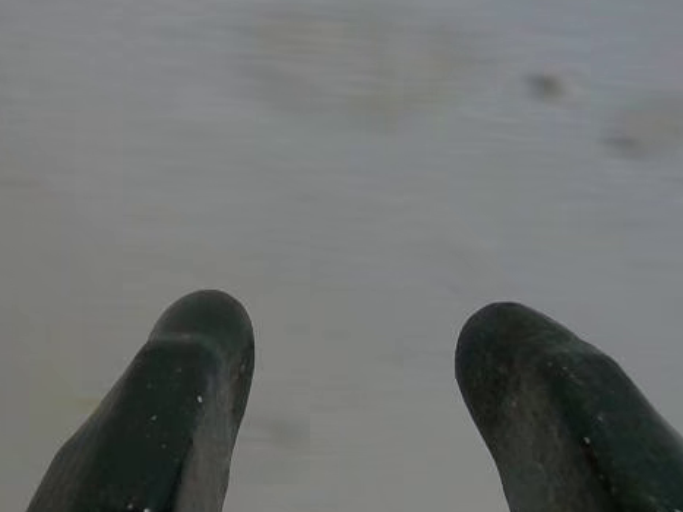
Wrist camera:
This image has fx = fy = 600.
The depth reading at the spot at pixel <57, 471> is 6.1 centimeters.
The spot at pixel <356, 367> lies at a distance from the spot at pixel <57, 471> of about 21.6 centimeters.
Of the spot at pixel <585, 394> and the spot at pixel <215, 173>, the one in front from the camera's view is the spot at pixel <585, 394>.
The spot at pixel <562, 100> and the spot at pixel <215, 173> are 13.7 centimeters apart.
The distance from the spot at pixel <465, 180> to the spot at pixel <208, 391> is 18.6 centimeters.
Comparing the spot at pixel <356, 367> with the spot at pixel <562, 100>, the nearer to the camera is the spot at pixel <562, 100>.
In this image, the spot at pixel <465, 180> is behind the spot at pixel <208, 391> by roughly 16.8 centimeters.
